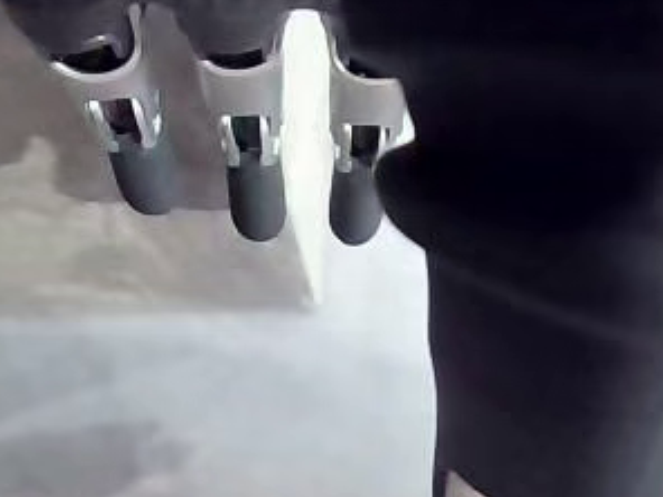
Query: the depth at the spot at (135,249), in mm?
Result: roughly 232 millimetres
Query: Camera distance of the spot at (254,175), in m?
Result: roughly 0.171 metres
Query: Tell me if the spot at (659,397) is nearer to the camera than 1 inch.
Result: no
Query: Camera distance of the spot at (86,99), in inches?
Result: roughly 5.9 inches
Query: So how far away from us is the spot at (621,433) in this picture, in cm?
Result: roughly 5.4 centimetres
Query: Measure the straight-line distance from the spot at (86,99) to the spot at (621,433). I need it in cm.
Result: roughly 12.9 centimetres
